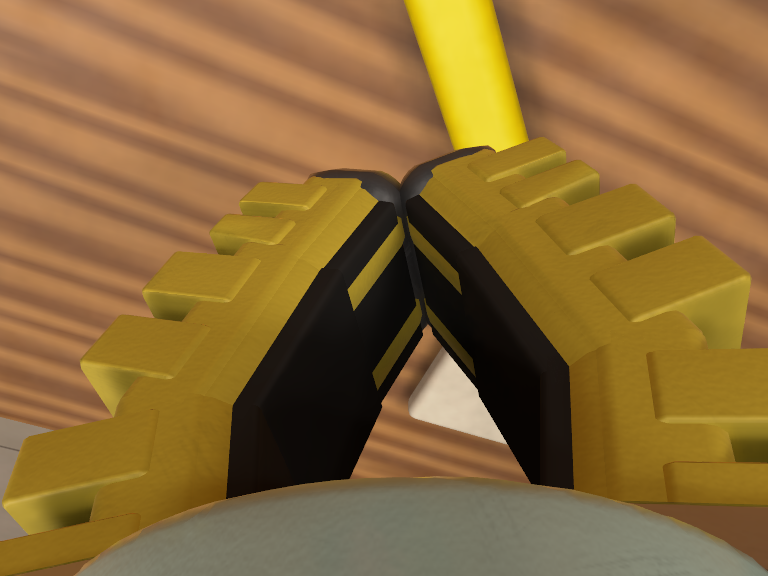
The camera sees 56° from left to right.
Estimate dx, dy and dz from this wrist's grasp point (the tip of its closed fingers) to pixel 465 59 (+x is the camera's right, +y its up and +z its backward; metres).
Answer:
(0.017, 0.058, -0.075)

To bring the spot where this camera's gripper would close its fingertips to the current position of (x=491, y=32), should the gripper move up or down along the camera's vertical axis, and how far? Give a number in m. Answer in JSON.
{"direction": "up", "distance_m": 0.065}

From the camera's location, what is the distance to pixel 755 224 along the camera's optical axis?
0.808 ft

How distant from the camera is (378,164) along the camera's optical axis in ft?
0.770

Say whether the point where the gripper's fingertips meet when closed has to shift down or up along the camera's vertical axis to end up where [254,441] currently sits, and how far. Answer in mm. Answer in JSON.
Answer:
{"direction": "down", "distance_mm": 19}

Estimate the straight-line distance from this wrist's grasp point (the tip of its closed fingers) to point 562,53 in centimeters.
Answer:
12.2

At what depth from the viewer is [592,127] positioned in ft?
0.736

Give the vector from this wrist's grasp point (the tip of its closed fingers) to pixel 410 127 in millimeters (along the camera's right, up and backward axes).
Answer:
(3, 48, -108)

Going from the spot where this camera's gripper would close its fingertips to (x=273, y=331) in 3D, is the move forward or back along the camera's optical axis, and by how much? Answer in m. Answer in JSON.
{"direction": "back", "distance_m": 0.028}

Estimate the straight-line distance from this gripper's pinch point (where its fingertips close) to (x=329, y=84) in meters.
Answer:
0.117

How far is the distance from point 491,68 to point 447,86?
13mm

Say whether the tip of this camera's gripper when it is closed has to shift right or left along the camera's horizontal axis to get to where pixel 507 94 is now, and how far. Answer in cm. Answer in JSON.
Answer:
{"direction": "right", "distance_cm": 2.9}

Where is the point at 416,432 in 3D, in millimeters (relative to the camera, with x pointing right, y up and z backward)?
(14, -64, -323)

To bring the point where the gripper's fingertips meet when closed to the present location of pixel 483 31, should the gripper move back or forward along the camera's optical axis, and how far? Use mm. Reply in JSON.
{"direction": "forward", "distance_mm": 71}

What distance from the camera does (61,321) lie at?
284 mm

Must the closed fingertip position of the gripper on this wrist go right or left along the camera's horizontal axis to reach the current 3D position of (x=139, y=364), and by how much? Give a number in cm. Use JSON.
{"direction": "left", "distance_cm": 3.4}

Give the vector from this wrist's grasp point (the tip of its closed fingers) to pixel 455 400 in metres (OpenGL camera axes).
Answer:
(0.024, -0.048, -0.172)

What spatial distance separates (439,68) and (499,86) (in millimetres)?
17

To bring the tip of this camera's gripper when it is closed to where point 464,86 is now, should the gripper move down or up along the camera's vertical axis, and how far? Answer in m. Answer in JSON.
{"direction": "up", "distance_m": 0.053}

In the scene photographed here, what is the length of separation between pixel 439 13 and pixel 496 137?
3.9 centimetres
